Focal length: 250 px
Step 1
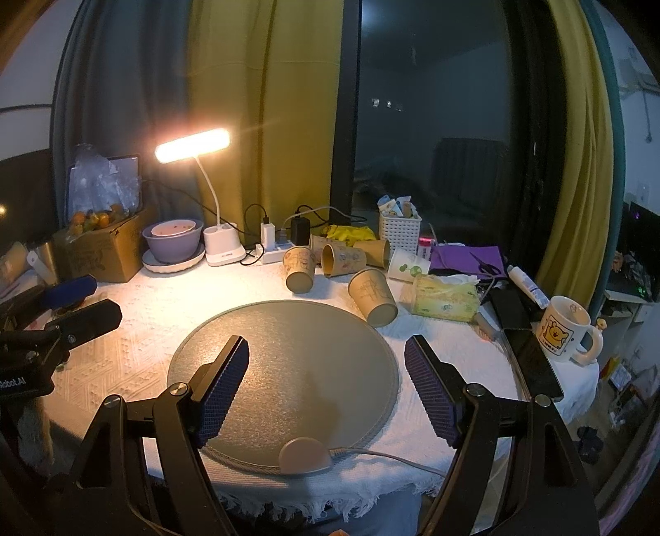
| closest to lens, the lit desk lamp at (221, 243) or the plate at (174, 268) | The plate. |
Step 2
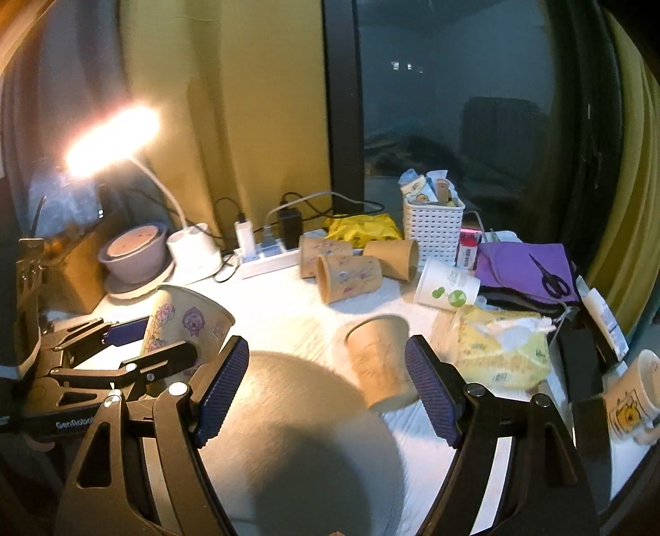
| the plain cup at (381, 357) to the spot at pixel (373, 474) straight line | 113 mm. |
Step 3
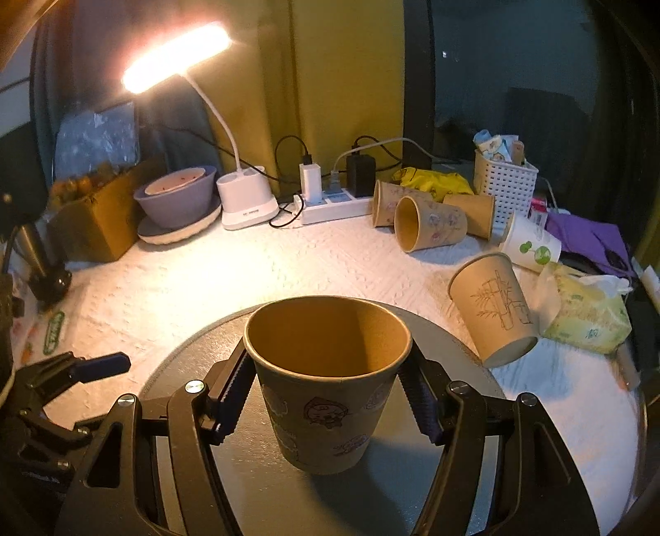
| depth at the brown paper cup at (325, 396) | 79 mm. |
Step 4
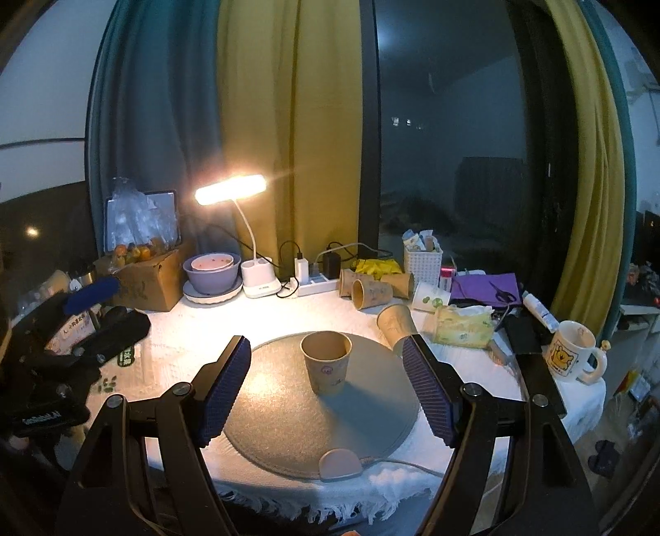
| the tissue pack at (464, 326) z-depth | 423 mm. |
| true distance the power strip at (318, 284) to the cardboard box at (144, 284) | 458 mm. |
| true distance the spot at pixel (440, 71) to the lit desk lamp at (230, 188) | 830 mm. |
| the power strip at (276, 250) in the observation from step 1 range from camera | 617 mm. |
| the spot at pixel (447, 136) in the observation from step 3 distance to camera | 443 mm. |
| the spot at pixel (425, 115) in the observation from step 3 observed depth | 383 mm. |
